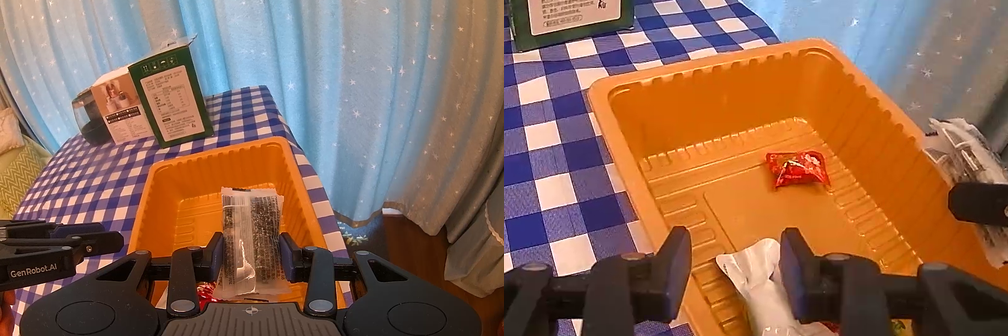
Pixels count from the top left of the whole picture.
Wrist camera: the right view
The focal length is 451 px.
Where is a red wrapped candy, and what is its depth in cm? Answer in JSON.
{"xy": [799, 169], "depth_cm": 33.9}
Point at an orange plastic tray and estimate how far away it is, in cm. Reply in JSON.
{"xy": [654, 85], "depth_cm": 31.4}
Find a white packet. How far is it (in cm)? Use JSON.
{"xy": [768, 289], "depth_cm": 25.2}
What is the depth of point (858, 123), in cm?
35.6
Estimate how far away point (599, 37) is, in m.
0.438
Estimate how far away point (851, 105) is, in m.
0.361
